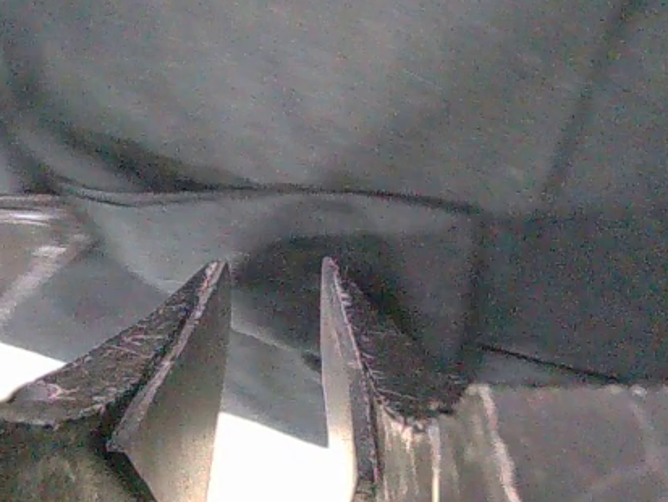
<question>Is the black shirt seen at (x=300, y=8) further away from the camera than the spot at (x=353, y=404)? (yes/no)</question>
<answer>yes</answer>
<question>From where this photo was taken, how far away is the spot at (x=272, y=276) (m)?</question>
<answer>0.168 metres</answer>
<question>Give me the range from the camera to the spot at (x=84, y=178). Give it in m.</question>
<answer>0.195 metres</answer>
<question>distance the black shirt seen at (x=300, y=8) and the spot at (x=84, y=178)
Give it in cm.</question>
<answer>9.5 centimetres</answer>
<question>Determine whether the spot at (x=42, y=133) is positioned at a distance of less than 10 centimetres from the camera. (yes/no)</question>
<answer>no</answer>
